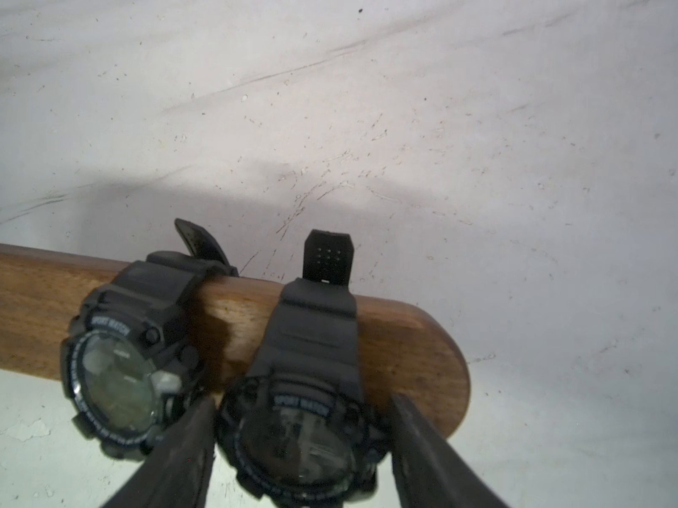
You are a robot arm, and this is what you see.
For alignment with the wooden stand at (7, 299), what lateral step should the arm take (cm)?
left 12.4
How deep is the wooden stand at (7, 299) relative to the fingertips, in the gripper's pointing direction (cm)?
3.5
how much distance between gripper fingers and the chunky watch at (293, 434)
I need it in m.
0.012
